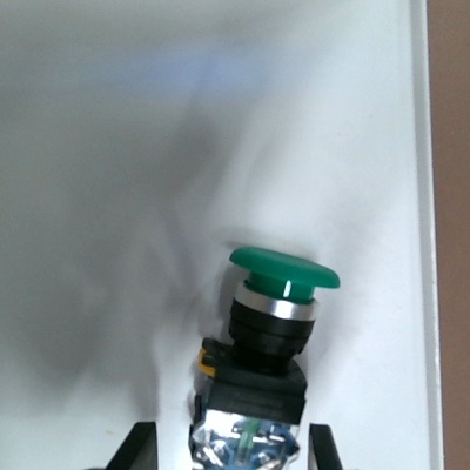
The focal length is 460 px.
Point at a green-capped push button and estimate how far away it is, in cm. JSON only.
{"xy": [279, 275], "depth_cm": 14.9}
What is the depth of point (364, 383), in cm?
19.1
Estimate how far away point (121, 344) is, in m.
0.18
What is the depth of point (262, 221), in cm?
17.8
